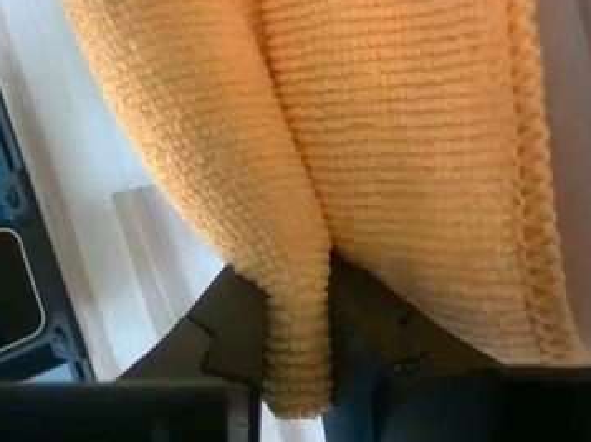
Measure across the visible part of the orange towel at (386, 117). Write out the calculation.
Physical size: about 5.8 cm
Edges: (139, 148), (541, 98)
Size in pixels = sqrt((541 - 139)^2 + (148 - 98)^2) = 405 px
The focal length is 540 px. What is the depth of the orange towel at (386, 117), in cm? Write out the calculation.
Depth = focal length * physical size / size in pixels = 540 * 5.8 / 405 = 7.7 cm
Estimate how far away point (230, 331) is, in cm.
6.9
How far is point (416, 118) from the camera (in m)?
0.077
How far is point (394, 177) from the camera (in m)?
0.081
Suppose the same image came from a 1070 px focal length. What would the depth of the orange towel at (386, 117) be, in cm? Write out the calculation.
Depth = focal length * physical size / size in pixels = 1070 * 5.8 / 405 = 15.3 cm
